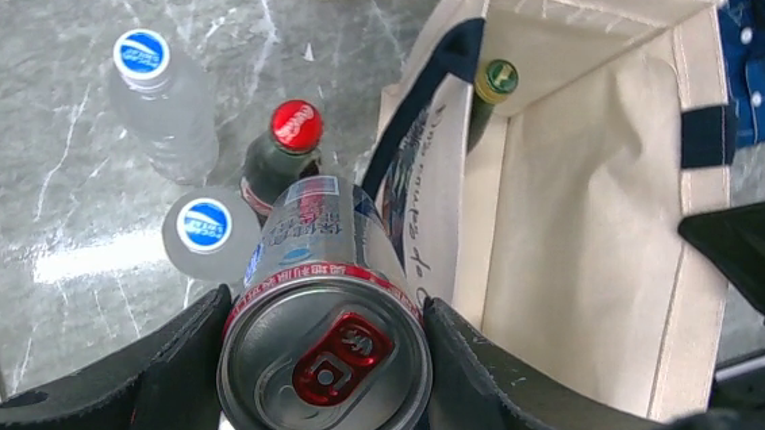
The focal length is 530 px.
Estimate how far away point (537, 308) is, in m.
0.44
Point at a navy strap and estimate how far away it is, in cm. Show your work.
Position in the image: (710, 127)
Edge pixels: (709, 107), (709, 166)
Apparent span = 166 - 107 = 59 px
True span ≈ 3.6 cm
Distance = focal length × true span / apparent span = 530 × 3.6 / 59 = 32.3 cm
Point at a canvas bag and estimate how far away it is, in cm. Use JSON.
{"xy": [541, 231], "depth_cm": 45.8}
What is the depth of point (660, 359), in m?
0.31
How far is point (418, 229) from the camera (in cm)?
32.1
